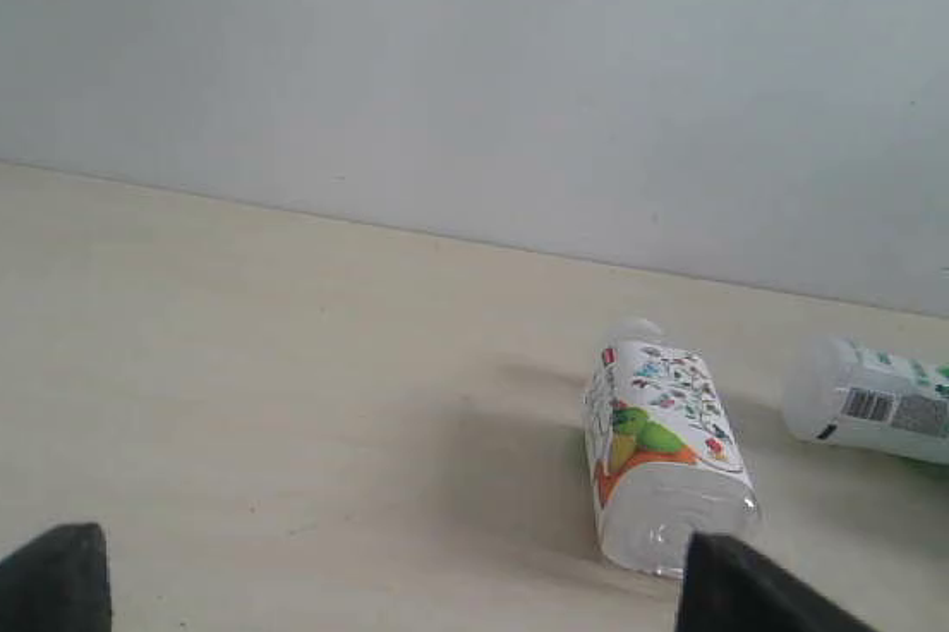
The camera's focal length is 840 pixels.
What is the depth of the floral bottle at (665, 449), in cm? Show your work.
Actual span ≈ 6.6 cm
Opposite edges: (590, 478), (728, 426)
Apparent span = sqrt((728 - 590)^2 + (478 - 426)^2) = 147 px
Distance from the camera = focal length * actual span / apparent span = 840 * 6.6 / 147 = 37.7 cm
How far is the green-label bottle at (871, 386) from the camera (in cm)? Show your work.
Actual span ≈ 5.7 cm
Opposite edges: (860, 447), (878, 351)
Apparent span = sqrt((878 - 860)^2 + (447 - 351)^2) = 98 px
Distance from the camera = focal length * actual span / apparent span = 840 * 5.7 / 98 = 48.9 cm
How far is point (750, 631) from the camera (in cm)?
10.0
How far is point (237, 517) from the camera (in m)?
0.38
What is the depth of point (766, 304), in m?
0.66
